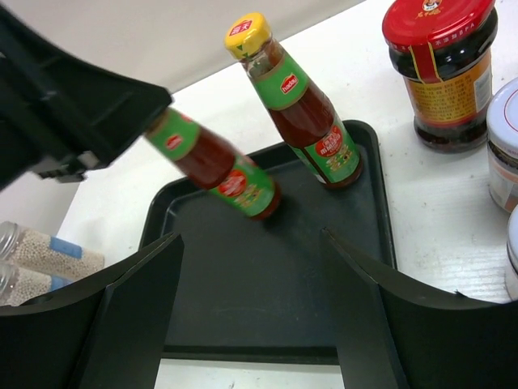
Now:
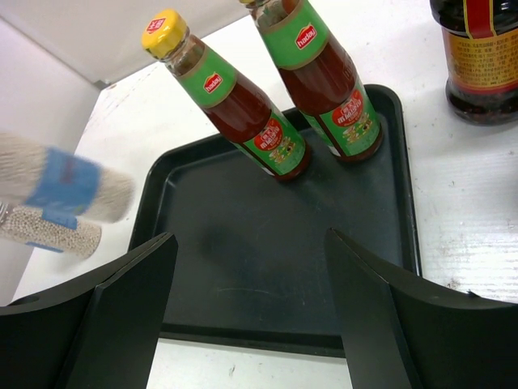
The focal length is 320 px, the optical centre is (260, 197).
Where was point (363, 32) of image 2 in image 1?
[344, 75]
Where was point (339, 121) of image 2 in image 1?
[322, 152]
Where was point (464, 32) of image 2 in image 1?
[417, 79]
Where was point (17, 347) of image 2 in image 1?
on the gripper
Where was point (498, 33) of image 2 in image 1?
[444, 80]
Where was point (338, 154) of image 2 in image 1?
[324, 181]
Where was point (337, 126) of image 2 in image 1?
[321, 157]
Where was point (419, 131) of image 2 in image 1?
[394, 160]
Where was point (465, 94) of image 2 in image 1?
[429, 127]
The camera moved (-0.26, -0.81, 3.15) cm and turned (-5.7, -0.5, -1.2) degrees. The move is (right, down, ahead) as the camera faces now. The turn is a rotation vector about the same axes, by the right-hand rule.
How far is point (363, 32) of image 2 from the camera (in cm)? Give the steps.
In image 1: (344, 75)
Lens distortion: small
With the camera's turn undone = (344, 75) rotated by (5.7, 0.5, 1.2) degrees = (354, 39)
Shift in x = 354 - 363 = -9 px, too small to triangulate
Depth ≈ 36.7 cm
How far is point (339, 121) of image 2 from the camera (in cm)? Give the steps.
In image 1: (322, 152)
Lens distortion: small
With the camera's turn undone = (322, 152) rotated by (5.7, 0.5, 1.2) degrees = (327, 120)
Shift in x = 327 - 339 = -12 px
Pixels from centre = 327 - 260 = 67 px
Depth = (focal length · move right - pixels from centre · move ahead) / shift = (320 · (-0.26) - 67 · 3.15) / (-12) = (-83.2 - 211.05) / (-12) = -294.25 / (-12) = 24.5 cm
